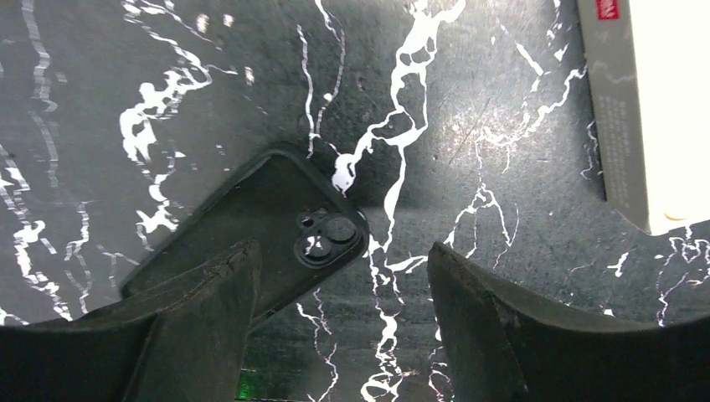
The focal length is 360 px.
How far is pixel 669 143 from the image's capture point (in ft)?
0.44

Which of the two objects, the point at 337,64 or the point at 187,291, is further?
the point at 337,64

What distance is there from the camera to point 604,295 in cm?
20.8

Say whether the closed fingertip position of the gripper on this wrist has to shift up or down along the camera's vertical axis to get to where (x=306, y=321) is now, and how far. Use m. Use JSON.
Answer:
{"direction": "down", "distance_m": 0.057}

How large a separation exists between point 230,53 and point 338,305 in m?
0.15

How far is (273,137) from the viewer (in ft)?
0.58

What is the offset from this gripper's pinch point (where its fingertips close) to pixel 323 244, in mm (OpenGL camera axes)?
(-12, -4, -54)

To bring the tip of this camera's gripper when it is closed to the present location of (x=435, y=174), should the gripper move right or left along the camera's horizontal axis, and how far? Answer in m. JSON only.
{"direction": "right", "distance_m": 0.046}

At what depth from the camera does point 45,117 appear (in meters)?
0.18

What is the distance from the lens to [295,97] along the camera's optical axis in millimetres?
168

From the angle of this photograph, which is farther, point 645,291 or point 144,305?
point 645,291

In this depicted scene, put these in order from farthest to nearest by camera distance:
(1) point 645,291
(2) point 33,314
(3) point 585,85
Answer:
(2) point 33,314 > (1) point 645,291 > (3) point 585,85

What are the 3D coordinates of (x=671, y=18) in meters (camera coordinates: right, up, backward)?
(0.105, 0.060, -0.116)

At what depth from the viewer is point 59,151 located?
189mm

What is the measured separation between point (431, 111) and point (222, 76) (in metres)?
0.10

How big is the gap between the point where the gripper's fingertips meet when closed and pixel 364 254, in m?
0.06

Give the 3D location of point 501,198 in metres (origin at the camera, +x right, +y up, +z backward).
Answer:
(0.078, 0.003, -0.184)

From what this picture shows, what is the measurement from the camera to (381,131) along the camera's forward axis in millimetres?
173

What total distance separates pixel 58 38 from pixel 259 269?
0.14 meters

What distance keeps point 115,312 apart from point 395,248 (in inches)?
5.83

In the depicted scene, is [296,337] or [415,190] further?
[296,337]

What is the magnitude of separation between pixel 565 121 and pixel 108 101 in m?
0.22

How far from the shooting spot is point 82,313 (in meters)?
0.24

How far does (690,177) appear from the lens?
13.9cm

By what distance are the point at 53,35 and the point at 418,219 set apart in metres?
0.19

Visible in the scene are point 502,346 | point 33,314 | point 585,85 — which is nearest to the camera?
point 502,346

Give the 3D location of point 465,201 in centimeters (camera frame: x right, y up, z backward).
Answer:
(6.0, 0.2, -18.7)
